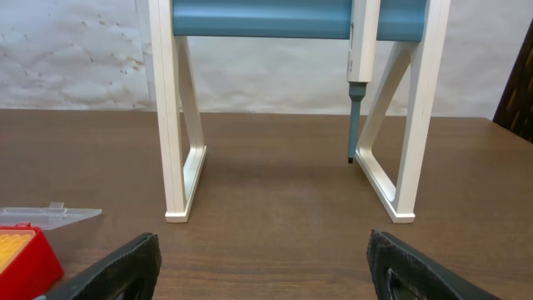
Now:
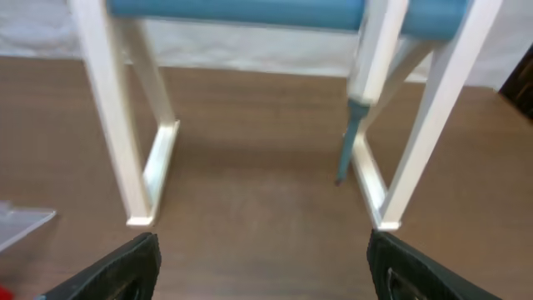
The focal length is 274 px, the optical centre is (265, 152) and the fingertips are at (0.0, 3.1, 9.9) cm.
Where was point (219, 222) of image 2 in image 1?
[246, 218]
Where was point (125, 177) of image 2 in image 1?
[170, 170]
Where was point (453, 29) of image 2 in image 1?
[419, 32]
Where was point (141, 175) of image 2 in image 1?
[182, 172]
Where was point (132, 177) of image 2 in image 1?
[176, 171]
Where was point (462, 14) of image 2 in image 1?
[423, 21]
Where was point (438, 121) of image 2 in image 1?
[424, 112]
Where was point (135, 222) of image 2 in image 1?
[173, 214]
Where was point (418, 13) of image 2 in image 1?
[389, 22]
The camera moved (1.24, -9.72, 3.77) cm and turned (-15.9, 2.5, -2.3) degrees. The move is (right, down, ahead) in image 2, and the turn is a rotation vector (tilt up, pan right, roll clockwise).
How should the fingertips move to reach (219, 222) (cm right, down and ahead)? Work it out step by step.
Same point in image 1: (246, 218)
Lens distortion: small
Without the rotation = (246, 218) rotated by (15.9, -2.5, 2.3) degrees = (233, 140)
Parallax in y = 140 - 222 = -82 px
Pixels from centre = 140 - 152 = -12 px
Depth = (focal length * move down - pixels from centre * move ahead) / parallax = (274 * (-9.72) - (-12) * 3.77) / (-82) = (-2663.28 - (-45.24)) / (-82) = -2618.04 / (-82) = 31.9 cm
Right of the camera = (x - centre x) * depth / focal length = (219 - 265) * 31.9 / 274 = -5.4 cm
Down from the camera = (y - centre y) * depth / focal length = (222 - 152) * 31.9 / 274 = 8.1 cm
Offset = (right, down, depth) - fingertips = (-5.4, 8.1, 31.9) - (0.0, 3.1, 9.9) = (-5.4, 5.0, 22.0) cm
Would closing now pinch that exact spot? no
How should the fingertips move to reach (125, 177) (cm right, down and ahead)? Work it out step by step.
Same point in image 1: (170, 170)
Lens distortion: small
Without the rotation = (170, 170) rotated by (15.9, -2.5, 2.3) degrees = (155, 88)
Parallax in y = 88 - 177 = -89 px
Pixels from centre = 88 - 152 = -64 px
Depth = (focal length * move down - pixels from centre * move ahead) / parallax = (274 * (-9.72) - (-64) * 3.77) / (-89) = (-2663.28 - (-241.28)) / (-89) = -2422 / (-89) = 27.2 cm
Right of the camera = (x - centre x) * depth / focal length = (125 - 265) * 27.2 / 274 = -13.9 cm
Down from the camera = (y - centre y) * depth / focal length = (177 - 152) * 27.2 / 274 = 2.5 cm
Offset = (right, down, depth) - fingertips = (-13.9, 2.5, 27.2) - (0.0, 3.1, 9.9) = (-13.9, -0.6, 17.3) cm
Would closing now pinch that exact spot? no
